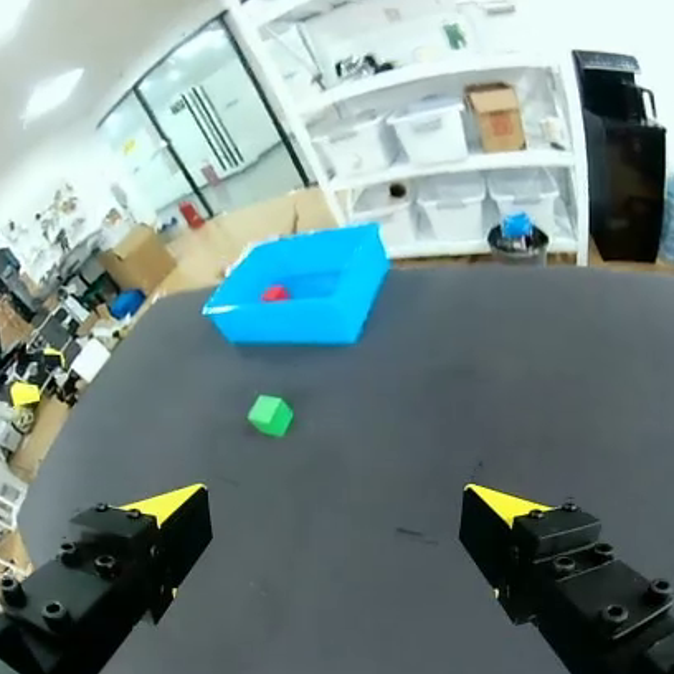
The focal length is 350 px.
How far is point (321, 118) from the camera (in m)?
1.451
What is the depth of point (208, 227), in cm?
364.1
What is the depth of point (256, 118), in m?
2.808
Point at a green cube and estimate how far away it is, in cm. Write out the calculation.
Location: (273, 417)
Edge pixels: (255, 405), (288, 426)
Span in pixels = sqrt((288 - 255)^2 + (426 - 405)^2) = 39 px
Real span ≈ 4.2 cm
Depth = focal length * real span / span in pixels = 350 * 4.2 / 39 = 37.7 cm
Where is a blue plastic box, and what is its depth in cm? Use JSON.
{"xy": [331, 271], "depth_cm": 53.1}
